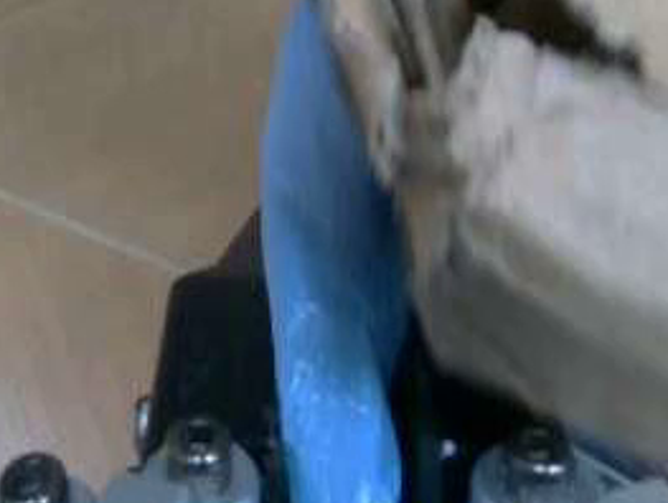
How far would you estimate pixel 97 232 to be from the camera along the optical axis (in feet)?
1.164

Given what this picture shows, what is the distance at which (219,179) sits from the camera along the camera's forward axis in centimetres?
38.2

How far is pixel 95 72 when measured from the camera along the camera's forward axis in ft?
1.247

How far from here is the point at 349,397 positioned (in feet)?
0.341

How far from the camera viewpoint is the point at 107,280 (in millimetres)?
350

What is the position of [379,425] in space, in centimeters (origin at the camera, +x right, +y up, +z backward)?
(0.5, -1.6, -10.3)

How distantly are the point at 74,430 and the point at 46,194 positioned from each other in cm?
8.2

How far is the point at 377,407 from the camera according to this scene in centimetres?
10.4

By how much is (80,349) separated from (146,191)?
0.064 m

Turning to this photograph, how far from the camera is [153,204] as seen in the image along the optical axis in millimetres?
367

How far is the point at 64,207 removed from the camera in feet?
1.160

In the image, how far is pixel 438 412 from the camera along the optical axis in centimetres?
10.7

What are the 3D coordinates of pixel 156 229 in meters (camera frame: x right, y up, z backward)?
(-0.080, 0.007, -0.363)

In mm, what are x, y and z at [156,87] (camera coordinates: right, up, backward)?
(-85, 58, -388)
